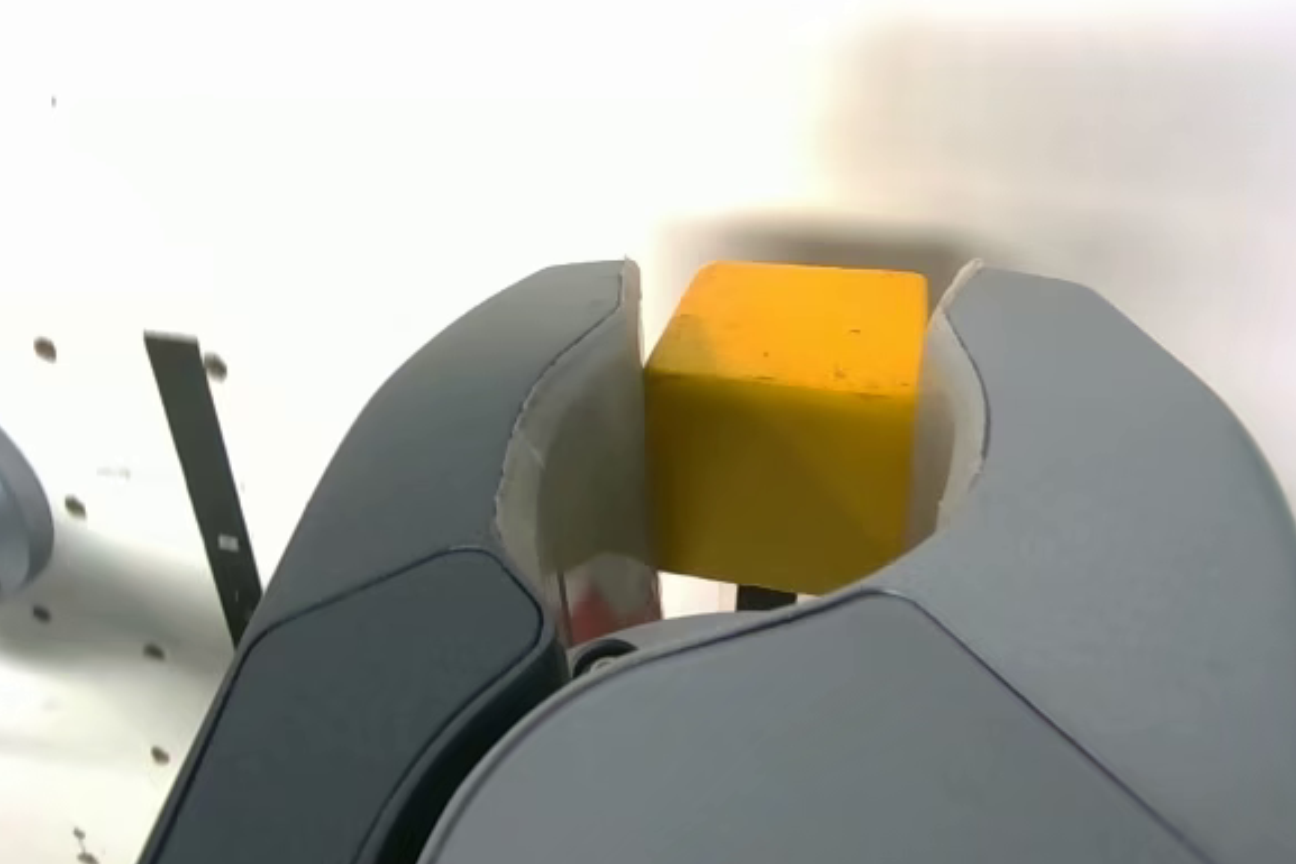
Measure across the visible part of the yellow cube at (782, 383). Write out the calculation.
Real span: about 5.2 cm
Edge pixels: (762, 587), (794, 265)
Apparent span = sqrt((794 - 762)^2 + (587 - 265)^2) = 324 px
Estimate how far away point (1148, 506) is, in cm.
6.9
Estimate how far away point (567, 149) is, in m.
0.22
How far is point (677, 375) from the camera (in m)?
0.12
